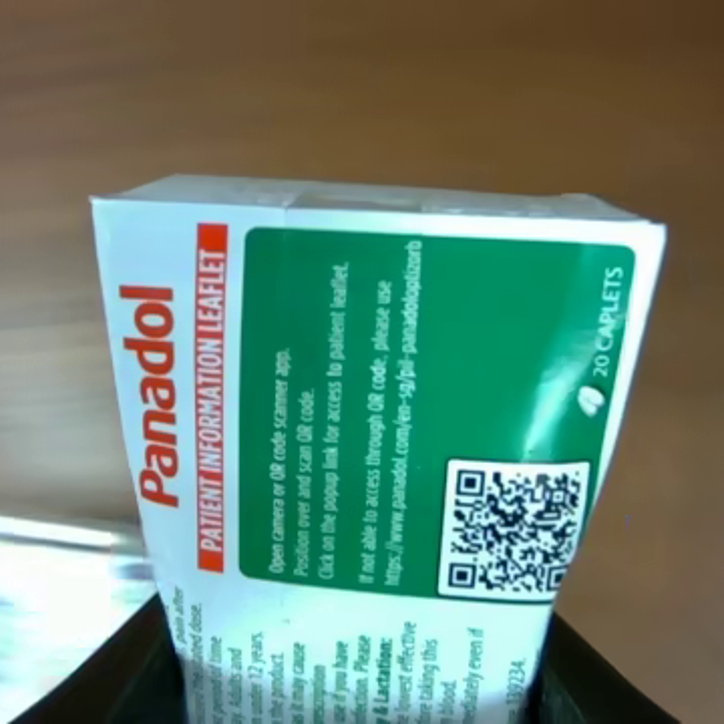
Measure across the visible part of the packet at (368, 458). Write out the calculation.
True size: about 4.6 cm
Edges: (125, 446), (605, 470)
Size in the image = sqrt((605 - 125)^2 + (470 - 446)^2) = 481 px
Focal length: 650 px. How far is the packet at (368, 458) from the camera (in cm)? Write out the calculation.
Depth = focal length * true size / size in the image = 650 * 4.6 / 481 = 6.2 cm
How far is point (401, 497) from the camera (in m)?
0.061
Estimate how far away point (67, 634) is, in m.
0.305
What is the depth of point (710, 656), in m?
0.261
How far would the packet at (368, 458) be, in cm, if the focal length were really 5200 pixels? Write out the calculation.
Depth = focal length * true size / size in the image = 5200 * 4.6 / 481 = 49.7 cm
